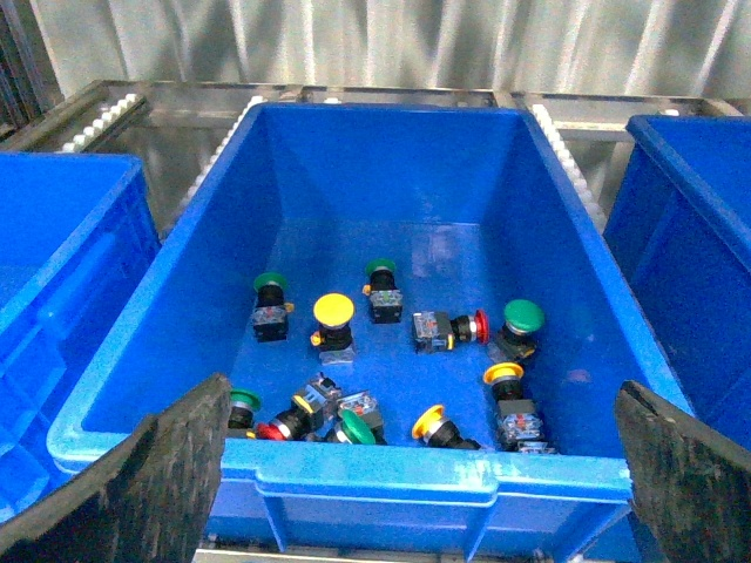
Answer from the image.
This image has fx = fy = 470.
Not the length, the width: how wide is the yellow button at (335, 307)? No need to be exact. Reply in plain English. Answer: 4 cm or so.
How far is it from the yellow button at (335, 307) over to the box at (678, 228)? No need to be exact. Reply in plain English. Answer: 37 cm
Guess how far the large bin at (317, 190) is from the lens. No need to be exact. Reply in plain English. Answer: Close to 67 cm.
